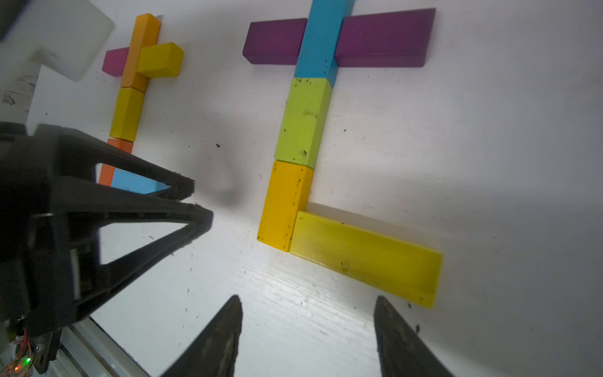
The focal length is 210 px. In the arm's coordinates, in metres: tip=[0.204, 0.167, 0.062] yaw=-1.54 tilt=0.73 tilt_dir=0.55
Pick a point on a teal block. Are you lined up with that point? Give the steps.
Teal block: at (317, 64)
Spot straight below the gripper: (337, 277)
Offset right in the picture ≈ -0.010 m
Offset up in the picture ≈ 0.143 m
Picture right, in the arm's axes = (cos(yaw), sin(yaw)) = (cos(-1.54), sin(-1.54)) = (0.031, -1.000)
Picture up, in the arm's axes = (-sin(yaw), cos(yaw)) = (1.000, 0.031)
Move = offset right × picture right + offset up × picture up = -0.010 × (0.031, -1.000) + 0.143 × (1.000, 0.031) = (0.143, 0.014) m
Target = tip + move = (0.204, 0.167) + (0.143, 0.014) = (0.347, 0.181) m
Distance to move = √(0.143² + 0.014²) = 0.144 m
Lined up (within 0.02 m)? 0.144 ≥ 0.02, so no
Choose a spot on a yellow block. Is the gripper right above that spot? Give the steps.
Yellow block: at (396, 266)
Spot straight below the gripper: (337, 277)
Offset right in the picture ≈ 0.038 m
Offset up in the picture ≈ 0.013 m
Picture right, in the arm's axes = (cos(yaw), sin(yaw)) = (cos(-1.54), sin(-1.54)) = (0.031, -1.000)
Picture up, in the arm's axes = (-sin(yaw), cos(yaw)) = (1.000, 0.031)
Move = offset right × picture right + offset up × picture up = 0.038 × (0.031, -1.000) + 0.013 × (1.000, 0.031) = (0.014, -0.038) m
Target = tip + move = (0.204, 0.167) + (0.014, -0.038) = (0.218, 0.129) m
Distance to move = √(0.014² + (-0.038)²) = 0.040 m
Lined up (within 0.02 m)? 0.040 ≥ 0.02, so no
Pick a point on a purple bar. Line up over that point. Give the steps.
Purple bar: at (273, 43)
Spot straight below the gripper: (337, 277)
Offset right in the picture ≈ -0.049 m
Offset up in the picture ≈ 0.174 m
Picture right, in the arm's axes = (cos(yaw), sin(yaw)) = (cos(-1.54), sin(-1.54)) = (0.031, -1.000)
Picture up, in the arm's axes = (-sin(yaw), cos(yaw)) = (1.000, 0.031)
Move = offset right × picture right + offset up × picture up = -0.049 × (0.031, -1.000) + 0.174 × (1.000, 0.031) = (0.172, 0.054) m
Target = tip + move = (0.204, 0.167) + (0.172, 0.054) = (0.376, 0.221) m
Distance to move = √(0.172² + 0.054²) = 0.180 m
Lined up before the move (within 0.02 m)? 0.180 ≥ 0.02, so no
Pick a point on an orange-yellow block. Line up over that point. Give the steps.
Orange-yellow block: at (145, 33)
Spot straight below the gripper: (337, 277)
Offset right in the picture ≈ -0.237 m
Offset up in the picture ≈ 0.250 m
Picture right, in the arm's axes = (cos(yaw), sin(yaw)) = (cos(-1.54), sin(-1.54)) = (0.031, -1.000)
Picture up, in the arm's axes = (-sin(yaw), cos(yaw)) = (1.000, 0.031)
Move = offset right × picture right + offset up × picture up = -0.237 × (0.031, -1.000) + 0.250 × (1.000, 0.031) = (0.243, 0.245) m
Target = tip + move = (0.204, 0.167) + (0.243, 0.245) = (0.447, 0.412) m
Distance to move = √(0.243² + 0.245²) = 0.345 m
Lined up before the move (within 0.02 m)? 0.345 ≥ 0.02, so no
